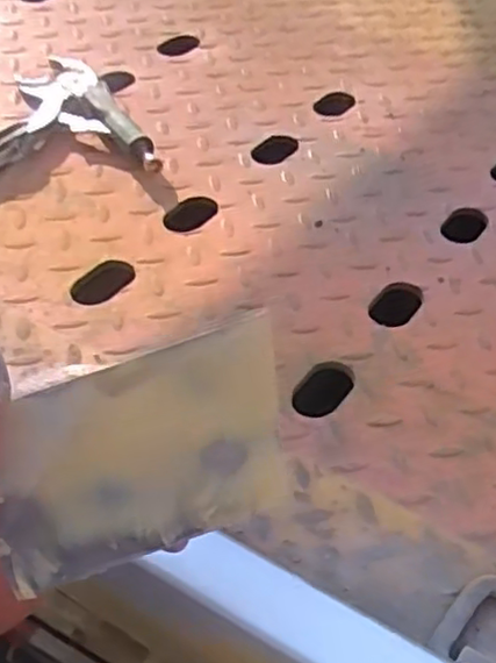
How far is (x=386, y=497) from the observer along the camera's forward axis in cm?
45.0

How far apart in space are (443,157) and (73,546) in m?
0.57

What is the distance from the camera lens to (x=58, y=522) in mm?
293

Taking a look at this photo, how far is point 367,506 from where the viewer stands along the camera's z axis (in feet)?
1.46

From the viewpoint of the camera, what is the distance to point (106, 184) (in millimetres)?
720

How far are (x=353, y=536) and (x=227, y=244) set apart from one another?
0.30 m

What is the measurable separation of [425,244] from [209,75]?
1.126ft

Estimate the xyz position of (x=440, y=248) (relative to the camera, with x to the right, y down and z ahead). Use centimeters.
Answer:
(16.6, -6.8, 64.4)

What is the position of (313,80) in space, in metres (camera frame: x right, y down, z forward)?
(0.075, -0.257, 0.856)

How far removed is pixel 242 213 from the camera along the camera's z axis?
678 mm

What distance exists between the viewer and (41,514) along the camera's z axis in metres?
0.29

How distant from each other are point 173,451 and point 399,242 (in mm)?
406

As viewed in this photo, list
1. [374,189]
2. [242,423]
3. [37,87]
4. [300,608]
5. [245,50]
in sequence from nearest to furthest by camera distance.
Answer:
[242,423], [300,608], [374,189], [37,87], [245,50]

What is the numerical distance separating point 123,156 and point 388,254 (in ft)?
0.86

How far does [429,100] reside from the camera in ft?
2.69

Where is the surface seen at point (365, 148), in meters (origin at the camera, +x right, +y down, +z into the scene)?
(0.117, -0.171, 0.759)

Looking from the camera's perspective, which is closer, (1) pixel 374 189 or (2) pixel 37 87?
(1) pixel 374 189

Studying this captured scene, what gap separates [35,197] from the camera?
692 millimetres

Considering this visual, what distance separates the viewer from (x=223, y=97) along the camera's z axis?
82.5 cm

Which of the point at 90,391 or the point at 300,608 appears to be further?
the point at 300,608

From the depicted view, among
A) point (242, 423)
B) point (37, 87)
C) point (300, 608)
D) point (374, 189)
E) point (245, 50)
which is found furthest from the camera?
point (245, 50)

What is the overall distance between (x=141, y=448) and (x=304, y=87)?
0.63 meters
